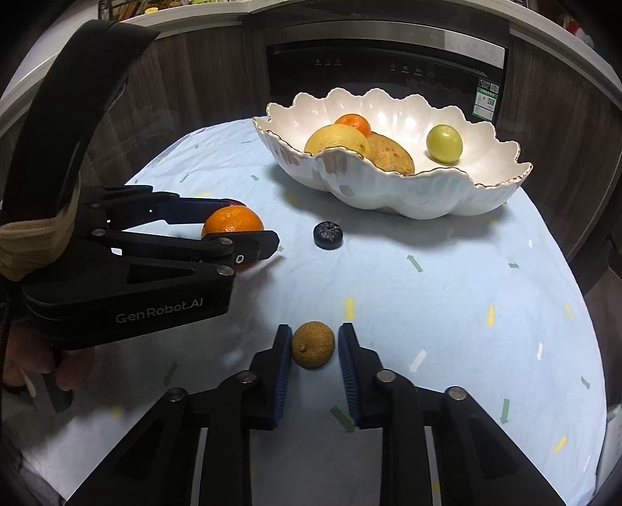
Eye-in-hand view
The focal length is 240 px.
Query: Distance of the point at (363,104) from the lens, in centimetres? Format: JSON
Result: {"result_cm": 28.8}
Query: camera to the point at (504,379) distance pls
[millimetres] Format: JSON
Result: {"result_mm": 96}
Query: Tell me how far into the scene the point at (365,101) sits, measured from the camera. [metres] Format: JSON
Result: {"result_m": 0.287}
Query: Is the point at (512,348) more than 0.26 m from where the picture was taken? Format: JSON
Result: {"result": false}
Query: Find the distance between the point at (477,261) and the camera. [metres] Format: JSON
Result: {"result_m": 0.152}
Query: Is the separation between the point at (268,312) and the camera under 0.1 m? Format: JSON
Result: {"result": false}
